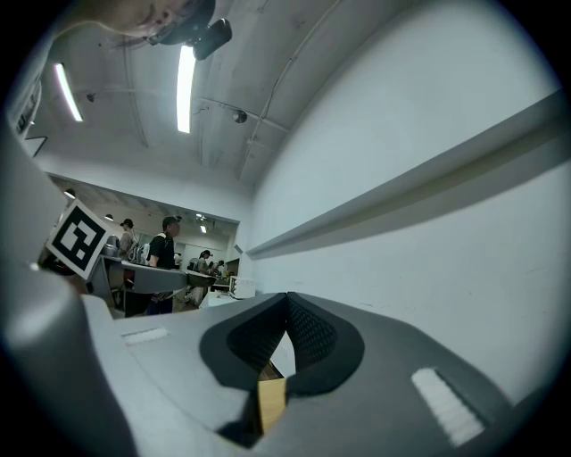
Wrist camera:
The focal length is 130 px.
(1) Compare the depth of the spot at (304, 143) and the spot at (333, 270). Which is farther?
Solution: The spot at (304, 143)
(2) Is it the spot at (208, 152) or the spot at (290, 184) that's closer to the camera?
Solution: The spot at (290, 184)
(3) whats closer to the camera the spot at (318, 252) or the spot at (194, 234)
Solution: The spot at (318, 252)
(4) Estimate the camera's range to the spot at (384, 284). Measure in inches.
Solution: ~19.4 inches
(5) Judging from the image, how far is the spot at (194, 234) from the spot at (304, 143) in inches?
Solution: ~222.9 inches
